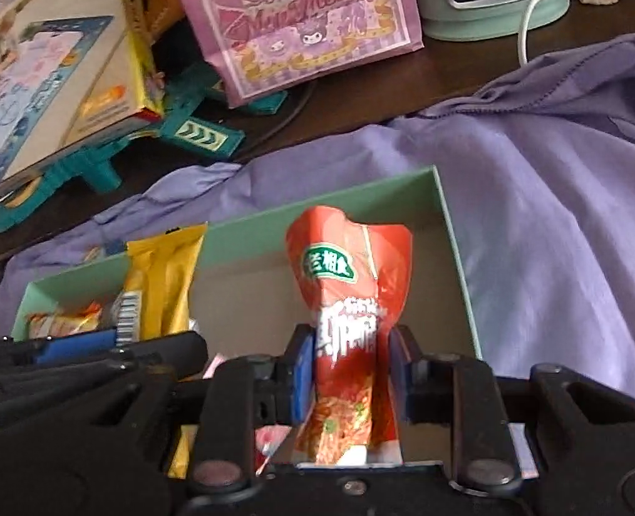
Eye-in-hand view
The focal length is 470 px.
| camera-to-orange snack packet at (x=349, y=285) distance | 14.3 cm. |
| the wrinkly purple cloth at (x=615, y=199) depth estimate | 26.8 cm. |
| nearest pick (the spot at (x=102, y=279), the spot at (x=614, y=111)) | The spot at (x=614, y=111). |
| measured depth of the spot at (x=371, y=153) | 37.6 cm. |
